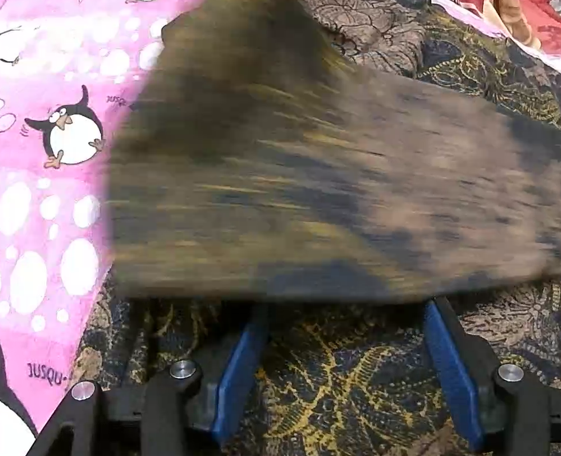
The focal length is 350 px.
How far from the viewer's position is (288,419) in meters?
0.092

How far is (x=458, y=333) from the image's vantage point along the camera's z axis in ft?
0.283

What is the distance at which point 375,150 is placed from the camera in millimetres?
138

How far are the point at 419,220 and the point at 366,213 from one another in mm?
22

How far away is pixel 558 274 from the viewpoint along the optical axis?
0.128 m

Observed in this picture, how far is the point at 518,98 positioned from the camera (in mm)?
197

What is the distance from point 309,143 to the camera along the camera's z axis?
0.430ft

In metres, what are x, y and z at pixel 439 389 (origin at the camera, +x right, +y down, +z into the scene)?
(0.050, 0.054, 0.099)

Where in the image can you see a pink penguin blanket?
(6, 190)

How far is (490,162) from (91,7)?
0.905 ft

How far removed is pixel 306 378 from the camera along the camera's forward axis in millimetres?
100

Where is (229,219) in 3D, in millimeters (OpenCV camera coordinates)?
(-16, -3, 108)

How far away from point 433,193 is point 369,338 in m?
0.065

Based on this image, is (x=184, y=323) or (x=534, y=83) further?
(x=534, y=83)

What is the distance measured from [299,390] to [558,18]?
1.096 m

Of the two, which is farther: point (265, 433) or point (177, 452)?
point (265, 433)

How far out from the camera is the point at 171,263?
97 millimetres

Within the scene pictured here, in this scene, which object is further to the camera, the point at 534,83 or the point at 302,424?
the point at 534,83
